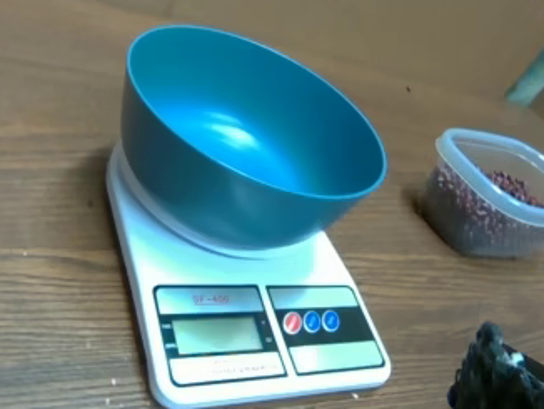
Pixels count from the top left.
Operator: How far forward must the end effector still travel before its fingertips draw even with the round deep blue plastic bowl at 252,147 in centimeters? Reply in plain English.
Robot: The forward distance from the fingertips along the tool axis to the round deep blue plastic bowl at 252,147 is 30.0cm.
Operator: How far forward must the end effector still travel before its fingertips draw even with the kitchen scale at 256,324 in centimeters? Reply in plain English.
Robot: The forward distance from the fingertips along the tool axis to the kitchen scale at 256,324 is 16.4cm.
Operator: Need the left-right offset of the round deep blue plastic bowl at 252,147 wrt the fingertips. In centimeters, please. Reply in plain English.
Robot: Taken left-right from the claw, the round deep blue plastic bowl at 252,147 is located 3.0cm to the right.
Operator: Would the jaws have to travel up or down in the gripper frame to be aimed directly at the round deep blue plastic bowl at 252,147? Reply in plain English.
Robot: In the tool frame, the vertical direction toward the round deep blue plastic bowl at 252,147 is down.
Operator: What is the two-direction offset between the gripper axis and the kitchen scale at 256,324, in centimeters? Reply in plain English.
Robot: The sideways and vertical offset from the gripper's axis to the kitchen scale at 256,324 is 2.5cm to the right and 13.7cm down.
